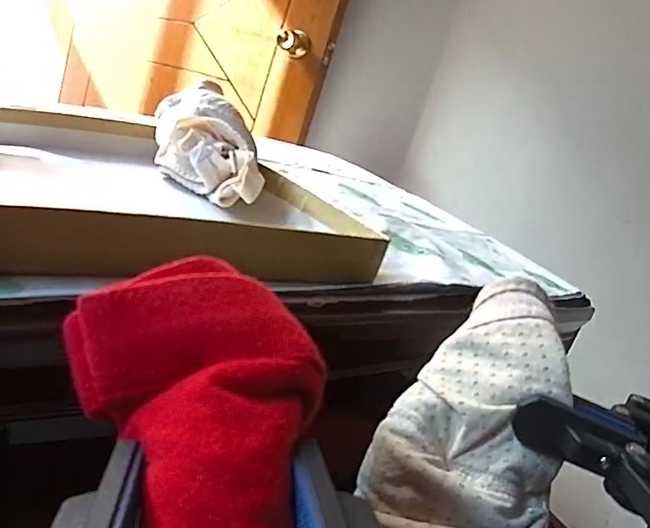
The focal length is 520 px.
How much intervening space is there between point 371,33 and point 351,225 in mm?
845

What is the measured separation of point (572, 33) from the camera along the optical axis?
86.7 centimetres

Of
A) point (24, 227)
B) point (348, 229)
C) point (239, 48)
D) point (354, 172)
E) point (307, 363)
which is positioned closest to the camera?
point (307, 363)

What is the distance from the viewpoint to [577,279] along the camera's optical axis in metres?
0.930

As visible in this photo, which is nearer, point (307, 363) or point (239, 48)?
point (307, 363)

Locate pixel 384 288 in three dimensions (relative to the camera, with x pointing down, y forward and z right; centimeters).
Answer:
(1.3, 28.0, 3.3)

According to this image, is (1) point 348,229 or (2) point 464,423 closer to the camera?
(2) point 464,423

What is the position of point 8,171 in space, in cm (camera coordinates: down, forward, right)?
(-6.1, 26.5, -18.6)

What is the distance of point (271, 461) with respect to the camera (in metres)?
0.095

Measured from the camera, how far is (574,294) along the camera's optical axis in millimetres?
539

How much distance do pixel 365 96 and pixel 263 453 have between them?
1.033 m

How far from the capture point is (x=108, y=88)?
3.775 feet

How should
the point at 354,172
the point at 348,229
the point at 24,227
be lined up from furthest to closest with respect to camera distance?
the point at 354,172
the point at 348,229
the point at 24,227

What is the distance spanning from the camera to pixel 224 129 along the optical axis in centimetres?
33.9

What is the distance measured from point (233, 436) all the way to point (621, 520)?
1.071 metres

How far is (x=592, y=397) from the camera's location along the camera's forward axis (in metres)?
0.935

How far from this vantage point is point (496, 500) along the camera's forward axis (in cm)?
15.3

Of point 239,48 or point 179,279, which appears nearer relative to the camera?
point 179,279

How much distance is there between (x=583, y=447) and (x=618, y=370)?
92.6cm

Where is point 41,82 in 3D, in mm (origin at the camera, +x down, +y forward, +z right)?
(-549, 1258, -778)

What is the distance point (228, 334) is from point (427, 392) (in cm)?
9.5

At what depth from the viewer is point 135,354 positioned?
0.107 m

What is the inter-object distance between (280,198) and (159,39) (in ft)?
3.040
